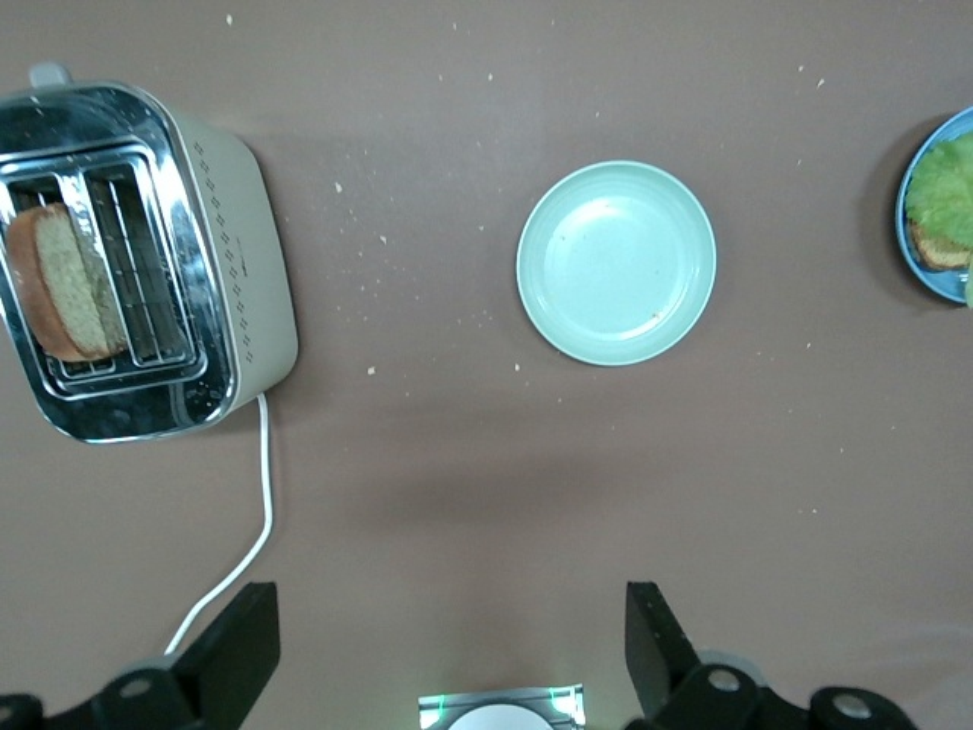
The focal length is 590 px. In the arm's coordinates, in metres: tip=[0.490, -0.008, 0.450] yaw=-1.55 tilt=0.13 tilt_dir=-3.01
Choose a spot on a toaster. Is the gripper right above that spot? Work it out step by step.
Toaster: pixel (163, 190)
Where the gripper would land: (474, 336)
Gap right in the image: about -0.207 m
Gap up in the image: about 0.133 m
Image right, in the arm's axes = (cos(yaw), sin(yaw)) = (cos(-1.55), sin(-1.55)) = (0.021, -1.000)
Image up, in the arm's axes = (-sin(yaw), cos(yaw)) = (1.000, 0.021)
Move = gap right * image right + gap up * image up = -0.207 * (0.021, -1.000) + 0.133 * (1.000, 0.021) = (0.129, 0.210) m
Goal = tip + move = (0.490, -0.008) + (0.129, 0.210) = (0.619, 0.202) m
Length of the move = sqrt(0.129^2 + 0.210^2) = 0.246 m
Lined up (within 0.02 m)? 0.246 >= 0.02, so no
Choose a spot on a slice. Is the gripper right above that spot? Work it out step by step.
Slice: pixel (58, 272)
Where the gripper would land: (474, 336)
Gap right in the image: about -0.263 m
Gap up in the image: about 0.081 m
Image right, in the arm's axes = (cos(yaw), sin(yaw)) = (cos(-1.55), sin(-1.55)) = (0.021, -1.000)
Image up, in the arm's axes = (-sin(yaw), cos(yaw)) = (1.000, 0.021)
Move = gap right * image right + gap up * image up = -0.263 * (0.021, -1.000) + 0.081 * (1.000, 0.021) = (0.075, 0.265) m
Goal = tip + move = (0.490, -0.008) + (0.075, 0.265) = (0.565, 0.257) m
Length of the move = sqrt(0.075^2 + 0.265^2) = 0.275 m
Lined up (within 0.02 m)? 0.275 >= 0.02, so no
